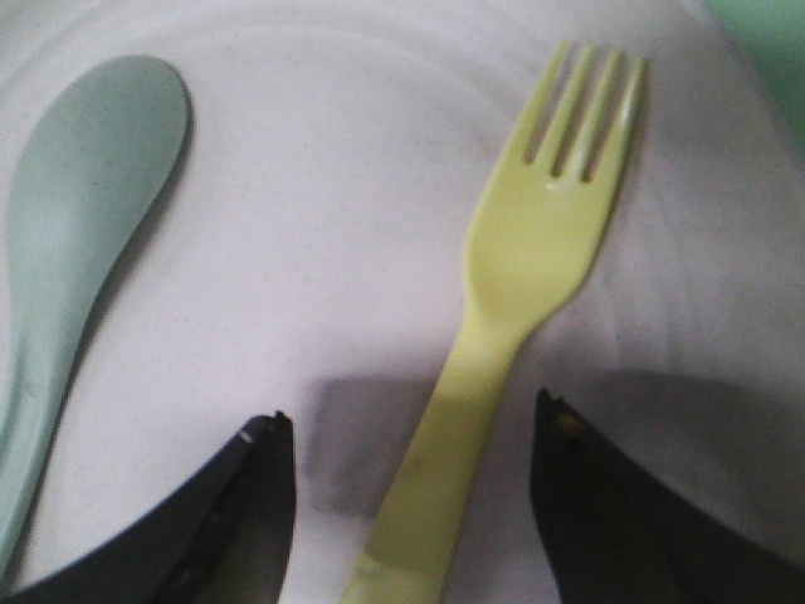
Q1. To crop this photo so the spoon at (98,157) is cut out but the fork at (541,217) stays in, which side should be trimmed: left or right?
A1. left

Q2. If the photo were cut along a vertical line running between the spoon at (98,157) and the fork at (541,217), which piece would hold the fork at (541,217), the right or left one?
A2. right

